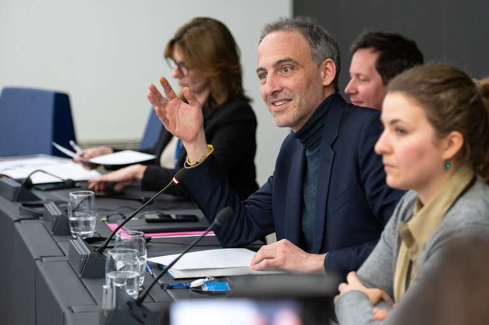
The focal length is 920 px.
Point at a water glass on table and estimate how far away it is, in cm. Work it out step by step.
Location: (134, 244)
Edges: (126, 231), (144, 280)
Size in the image = sqrt((144 - 126)**2 + (280 - 231)**2) = 52 px
Real size ~ 13.2 cm
Depth = focal length * real size / size in the image = 920 * 13.2 / 52 = 233.5 cm
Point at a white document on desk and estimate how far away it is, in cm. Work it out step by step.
Location: (212, 263)
Edges: (147, 259), (282, 271)
Size in the image = sqrt((282 - 147)**2 + (271 - 259)**2) = 136 px
Real size ~ 35.1 cm
Depth = focal length * real size / size in the image = 920 * 35.1 / 136 = 237.4 cm
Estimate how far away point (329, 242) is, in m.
2.466
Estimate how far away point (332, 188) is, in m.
2.470
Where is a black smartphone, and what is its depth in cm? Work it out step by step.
Location: (170, 218)
Edges: (144, 217), (198, 218)
Size in the image = sqrt((198 - 144)**2 + (218 - 217)**2) = 54 px
Real size ~ 17.2 cm
Depth = focal length * real size / size in the image = 920 * 17.2 / 54 = 293.0 cm
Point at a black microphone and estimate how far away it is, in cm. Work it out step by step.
Location: (95, 257)
Edges: (74, 268), (186, 169)
Size in the image = sqrt((186 - 74)**2 + (268 - 169)**2) = 149 px
Real size ~ 38.4 cm
Depth = focal length * real size / size in the image = 920 * 38.4 / 149 = 237.1 cm
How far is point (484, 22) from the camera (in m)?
3.516
